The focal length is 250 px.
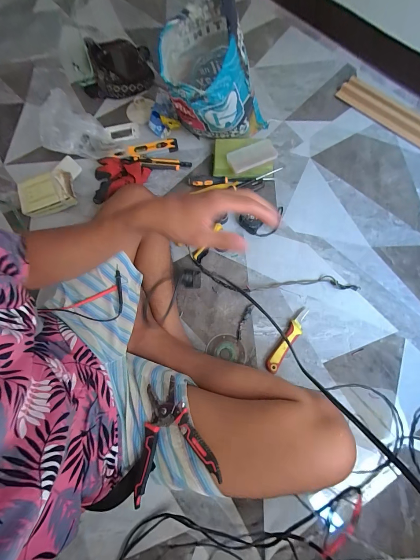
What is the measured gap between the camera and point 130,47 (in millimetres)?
860

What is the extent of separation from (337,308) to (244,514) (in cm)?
47.4

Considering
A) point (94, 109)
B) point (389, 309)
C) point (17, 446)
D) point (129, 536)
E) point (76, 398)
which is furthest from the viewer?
point (94, 109)

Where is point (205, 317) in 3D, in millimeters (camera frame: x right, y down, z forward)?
(-11, 92, 618)

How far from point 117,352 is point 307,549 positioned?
18.58 inches

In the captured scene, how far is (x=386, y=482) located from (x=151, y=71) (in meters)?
1.26

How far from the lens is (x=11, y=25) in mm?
938

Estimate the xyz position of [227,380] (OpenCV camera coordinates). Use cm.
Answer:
(3.0, 17.1, 42.9)

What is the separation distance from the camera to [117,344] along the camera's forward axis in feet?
1.55

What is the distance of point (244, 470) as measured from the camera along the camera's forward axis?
0.34 meters

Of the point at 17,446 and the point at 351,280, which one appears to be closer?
the point at 17,446

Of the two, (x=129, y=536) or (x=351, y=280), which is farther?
(x=351, y=280)

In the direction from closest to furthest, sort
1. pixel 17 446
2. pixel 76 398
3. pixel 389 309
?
pixel 17 446 → pixel 76 398 → pixel 389 309

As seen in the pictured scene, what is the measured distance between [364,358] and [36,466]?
613 mm

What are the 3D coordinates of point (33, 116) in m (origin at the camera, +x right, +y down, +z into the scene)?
(-0.589, -0.546, 0.838)

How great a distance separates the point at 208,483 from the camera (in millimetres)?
360

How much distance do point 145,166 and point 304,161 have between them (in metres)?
0.48

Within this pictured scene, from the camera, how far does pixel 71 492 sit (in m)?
0.33

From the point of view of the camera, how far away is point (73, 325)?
460 mm

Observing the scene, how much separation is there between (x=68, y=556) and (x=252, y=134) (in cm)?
110.0

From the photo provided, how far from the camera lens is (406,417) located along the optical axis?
1.714 ft

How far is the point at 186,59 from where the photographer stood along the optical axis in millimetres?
609

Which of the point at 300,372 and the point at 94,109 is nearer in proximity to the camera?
the point at 300,372
